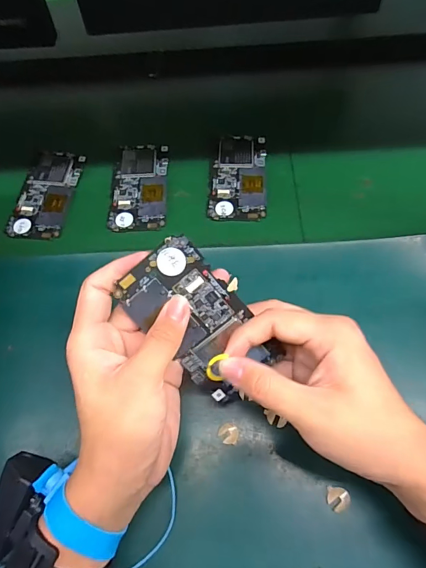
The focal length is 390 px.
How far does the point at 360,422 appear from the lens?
233 mm

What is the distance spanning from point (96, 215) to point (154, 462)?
29.6 centimetres

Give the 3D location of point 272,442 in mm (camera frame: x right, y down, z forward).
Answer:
(51, 136, 335)

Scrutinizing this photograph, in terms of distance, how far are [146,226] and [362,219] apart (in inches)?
9.58

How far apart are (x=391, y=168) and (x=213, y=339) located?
13.09 inches

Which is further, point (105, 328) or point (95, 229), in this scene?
point (95, 229)

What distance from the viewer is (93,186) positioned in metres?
0.468

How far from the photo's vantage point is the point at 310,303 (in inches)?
15.38

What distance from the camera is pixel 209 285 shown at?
276 mm

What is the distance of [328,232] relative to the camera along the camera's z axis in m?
0.436

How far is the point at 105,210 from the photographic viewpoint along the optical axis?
453 millimetres

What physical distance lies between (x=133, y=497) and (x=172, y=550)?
0.327ft

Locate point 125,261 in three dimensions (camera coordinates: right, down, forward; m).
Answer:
(-0.061, -0.016, 0.270)

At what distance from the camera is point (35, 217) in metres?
0.451

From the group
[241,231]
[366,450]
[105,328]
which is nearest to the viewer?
[366,450]

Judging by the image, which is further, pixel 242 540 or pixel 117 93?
pixel 117 93

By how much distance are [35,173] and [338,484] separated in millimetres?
466

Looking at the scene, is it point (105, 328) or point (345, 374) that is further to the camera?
point (105, 328)

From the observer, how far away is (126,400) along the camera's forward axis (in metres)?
0.228

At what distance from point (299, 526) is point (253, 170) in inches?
14.32

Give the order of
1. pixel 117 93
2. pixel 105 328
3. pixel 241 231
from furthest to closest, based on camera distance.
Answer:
pixel 117 93, pixel 241 231, pixel 105 328

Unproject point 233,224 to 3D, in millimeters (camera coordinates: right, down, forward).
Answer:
(23, -67, 437)

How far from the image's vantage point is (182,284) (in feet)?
0.902
